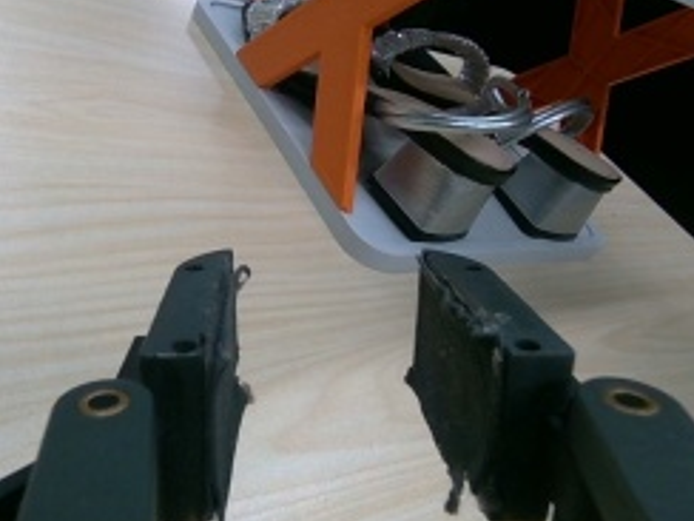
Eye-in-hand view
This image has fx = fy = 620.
Pixel column 396, row 442 lies at roughly 0.245m from the camera.
Pixel column 35, row 360 lies at roughly 0.189m from the camera.
Pixel column 308, row 419 lies at roughly 0.230m from the camera.
Pixel column 143, row 428 lies at roughly 0.063m from the camera.
Pixel column 160, row 86 lies at roughly 0.340m from the camera.
Pixel column 106, row 345 lies at roughly 0.206m from the camera.
